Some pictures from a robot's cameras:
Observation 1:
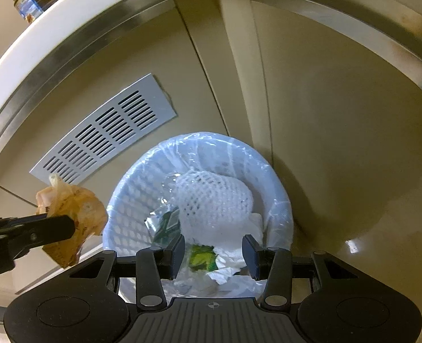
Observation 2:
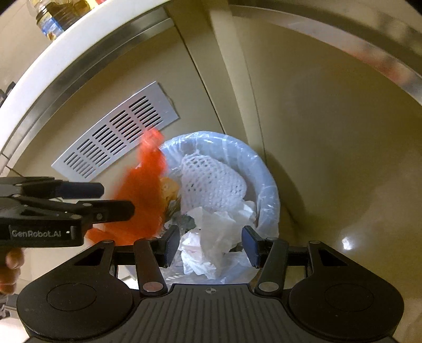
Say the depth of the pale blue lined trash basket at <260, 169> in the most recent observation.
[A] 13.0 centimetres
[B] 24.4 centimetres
B
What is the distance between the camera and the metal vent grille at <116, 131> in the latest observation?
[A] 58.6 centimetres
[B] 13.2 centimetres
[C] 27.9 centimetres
C
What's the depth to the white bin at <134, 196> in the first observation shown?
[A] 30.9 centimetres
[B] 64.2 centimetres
A
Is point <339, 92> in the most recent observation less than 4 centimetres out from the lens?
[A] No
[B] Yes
A
